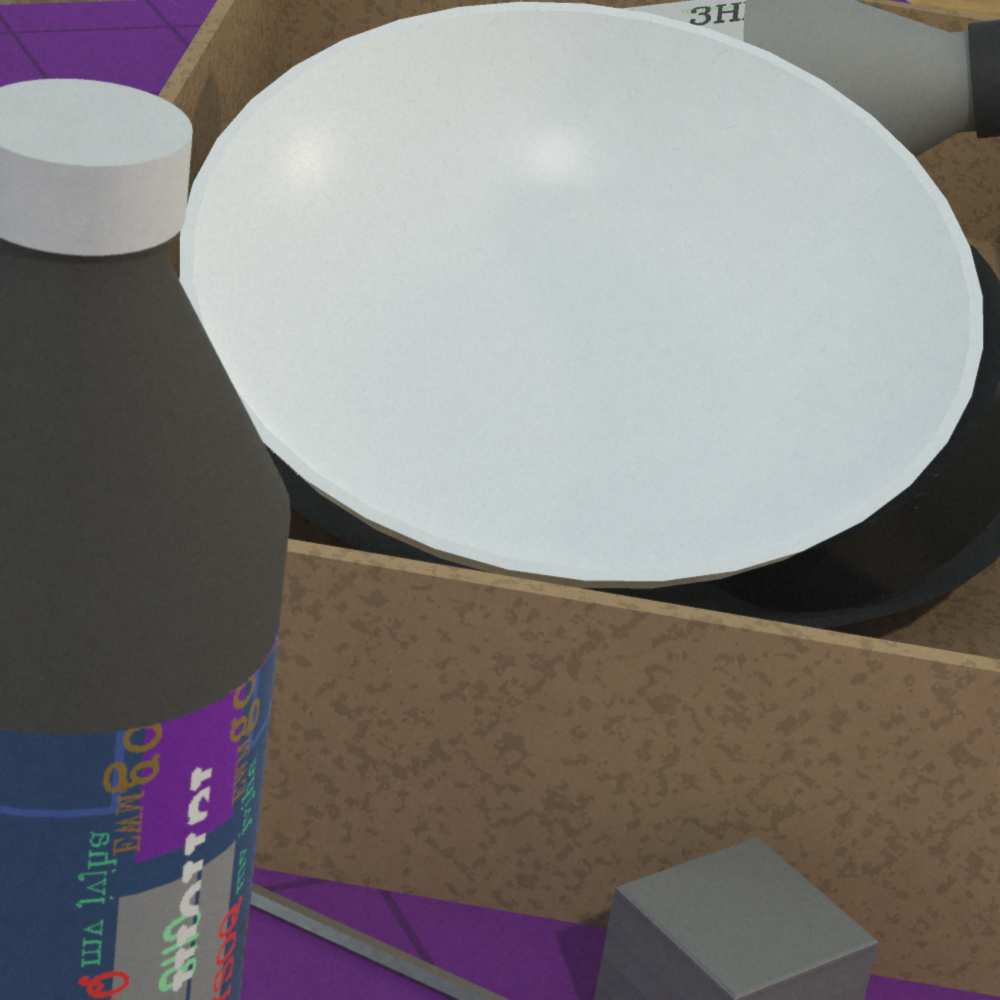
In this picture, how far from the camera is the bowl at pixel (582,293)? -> The estimated depth of the bowl at pixel (582,293) from the camera is 0.642 m.
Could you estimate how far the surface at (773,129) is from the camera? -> The surface at (773,129) lies at roughly 0.650 m from the camera.
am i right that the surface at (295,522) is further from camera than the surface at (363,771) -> yes
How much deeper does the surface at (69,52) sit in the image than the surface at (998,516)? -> The depth of the surface at (69,52) minus the depth of the surface at (998,516) comes out to 0.251 m.
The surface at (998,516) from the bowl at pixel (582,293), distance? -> The direct distance between the surface at (998,516) and the bowl at pixel (582,293) works out to 0.116 m.
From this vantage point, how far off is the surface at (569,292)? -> From the lens, the surface at (569,292) is about 0.642 m away.
